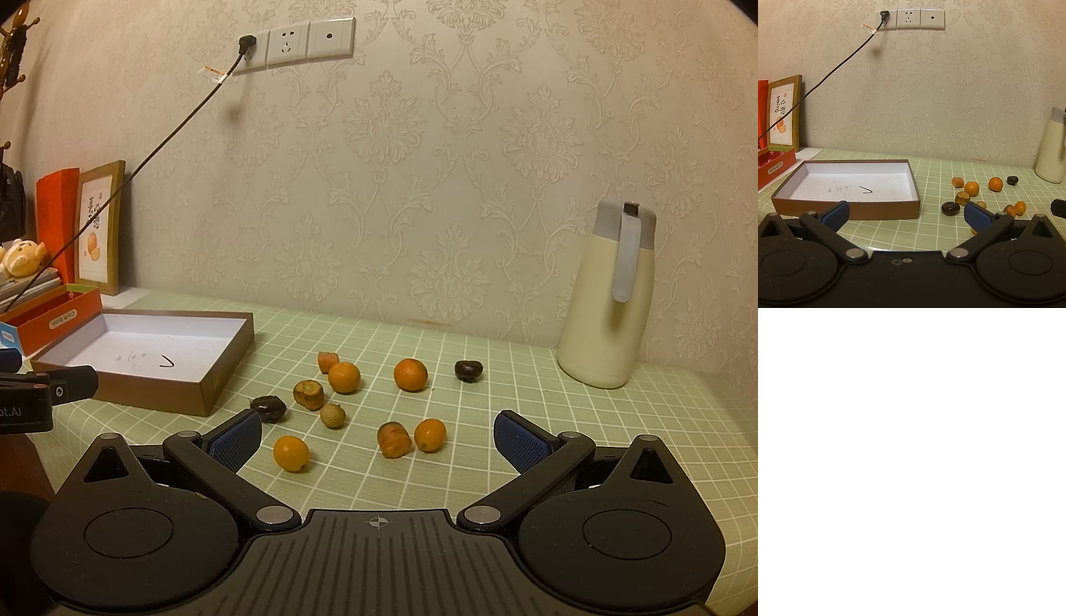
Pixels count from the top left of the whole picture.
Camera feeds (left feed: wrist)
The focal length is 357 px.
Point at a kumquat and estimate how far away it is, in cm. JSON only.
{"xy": [291, 453], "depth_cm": 29.8}
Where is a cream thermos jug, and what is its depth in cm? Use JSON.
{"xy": [604, 303], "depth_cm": 42.2}
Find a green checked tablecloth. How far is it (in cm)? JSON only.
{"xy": [427, 483], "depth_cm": 30.1}
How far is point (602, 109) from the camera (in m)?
0.42
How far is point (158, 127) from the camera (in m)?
0.62
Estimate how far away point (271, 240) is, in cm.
66.3
